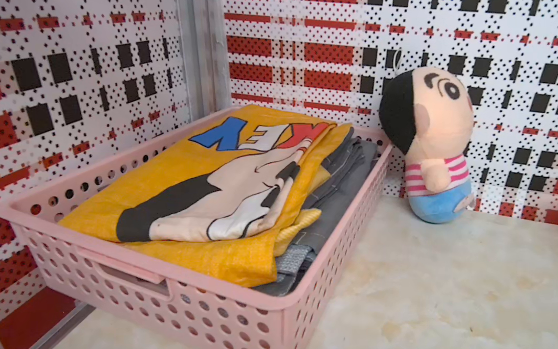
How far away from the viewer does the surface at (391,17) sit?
17.4 in

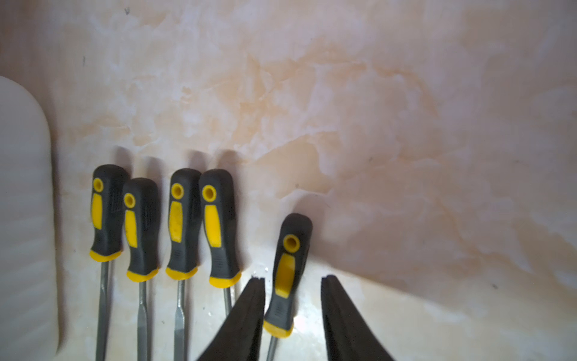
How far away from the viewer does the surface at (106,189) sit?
5.0 in

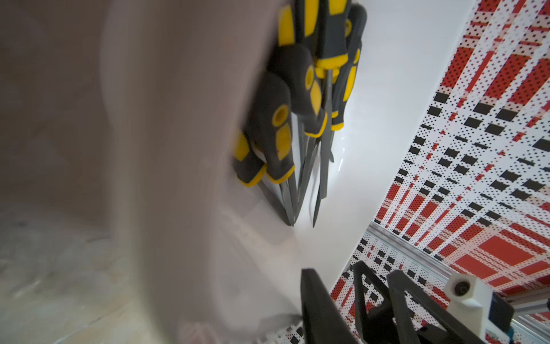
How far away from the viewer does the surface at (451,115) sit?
16.2 in

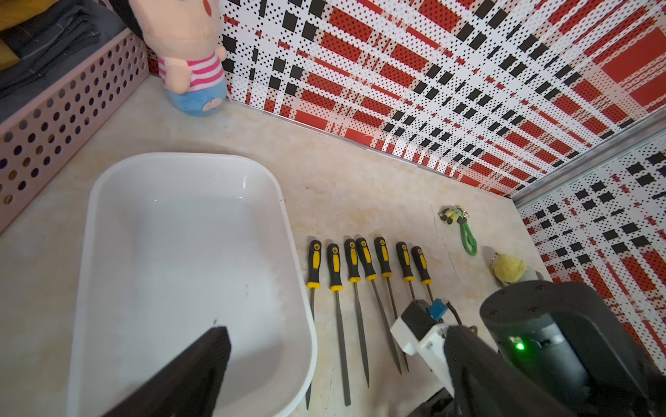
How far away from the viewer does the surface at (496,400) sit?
2.7 in

